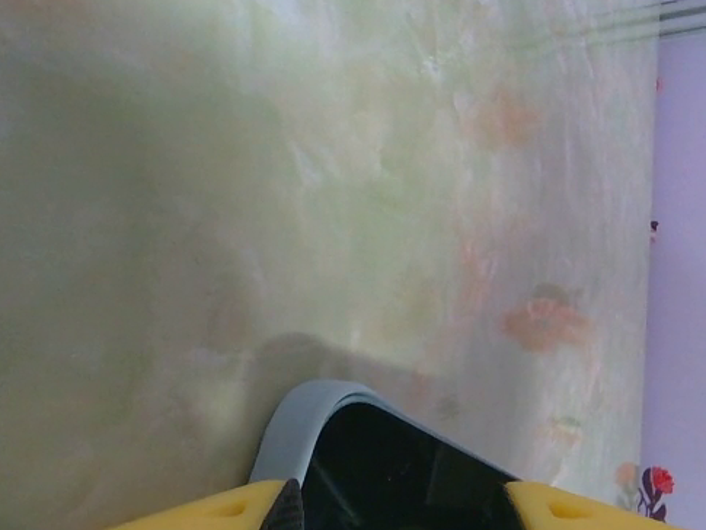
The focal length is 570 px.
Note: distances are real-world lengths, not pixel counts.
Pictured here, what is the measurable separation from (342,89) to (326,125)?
0.035 ft

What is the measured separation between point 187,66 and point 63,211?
32mm

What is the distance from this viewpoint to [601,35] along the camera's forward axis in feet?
1.223

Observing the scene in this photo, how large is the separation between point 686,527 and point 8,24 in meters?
0.747

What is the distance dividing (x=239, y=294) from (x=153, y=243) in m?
0.020

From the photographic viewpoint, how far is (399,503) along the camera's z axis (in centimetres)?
10.8

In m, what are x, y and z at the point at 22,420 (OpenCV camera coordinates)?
(-0.041, 0.019, 0.073)

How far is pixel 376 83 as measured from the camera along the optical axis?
14.1cm

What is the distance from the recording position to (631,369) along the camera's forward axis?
1.736 ft

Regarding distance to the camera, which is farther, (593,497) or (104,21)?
(593,497)

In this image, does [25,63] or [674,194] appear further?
[674,194]

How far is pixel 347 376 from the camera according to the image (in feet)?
0.433

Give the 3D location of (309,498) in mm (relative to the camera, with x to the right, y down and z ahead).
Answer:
(-8, 41, 99)

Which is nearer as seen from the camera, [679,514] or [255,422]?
[255,422]

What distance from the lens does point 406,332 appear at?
156 mm

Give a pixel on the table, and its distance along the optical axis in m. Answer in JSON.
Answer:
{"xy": [144, 238], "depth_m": 0.088}

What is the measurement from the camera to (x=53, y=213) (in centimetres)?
7.6

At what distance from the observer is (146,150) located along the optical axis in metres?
0.088
